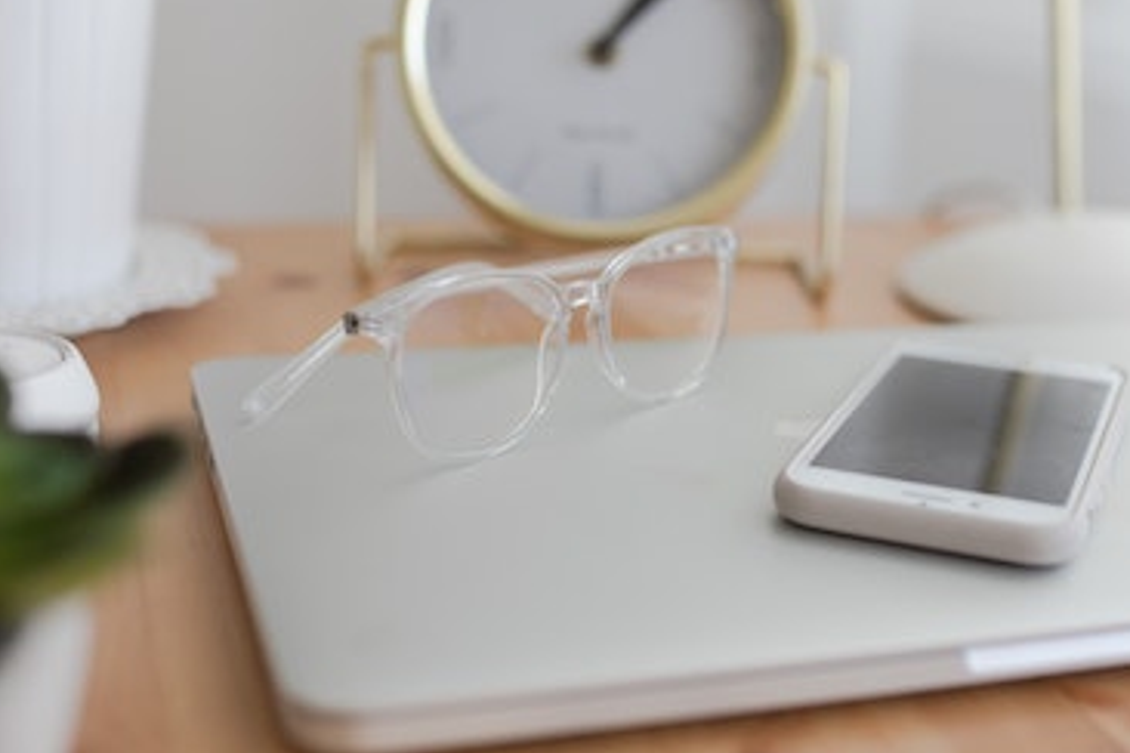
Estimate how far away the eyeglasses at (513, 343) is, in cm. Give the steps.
Edge pixels: (243, 399), (728, 321)
True span across the view ≈ 18.9 cm
Span in pixels = sqrt((728 - 243)^2 + (399 - 321)^2) = 491 px
Focal length ≈ 1700 px
Depth = focal length * true span / span in pixels = 1700 * 18.9 / 491 = 65.4 cm
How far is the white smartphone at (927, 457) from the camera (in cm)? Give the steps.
Edge pixels: (776, 474), (1091, 528)
True span across the view ≈ 10.6 cm
Span in pixels = sqrt((1091 - 776)^2 + (528 - 474)^2) = 320 px
Depth = focal length * true span / span in pixels = 1700 * 10.6 / 320 = 56.3 cm
